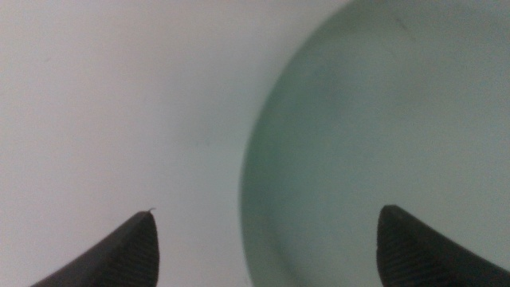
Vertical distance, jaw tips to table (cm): 5.2
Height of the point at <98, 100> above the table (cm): 0.0
